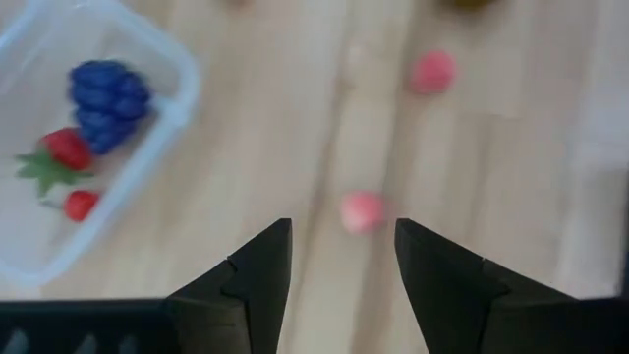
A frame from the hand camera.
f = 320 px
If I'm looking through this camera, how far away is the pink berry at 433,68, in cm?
21.9 cm
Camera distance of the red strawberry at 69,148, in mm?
222 mm
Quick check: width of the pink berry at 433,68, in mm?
30 mm
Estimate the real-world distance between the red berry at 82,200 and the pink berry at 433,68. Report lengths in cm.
26.3 cm
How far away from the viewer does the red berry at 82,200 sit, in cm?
22.1 cm
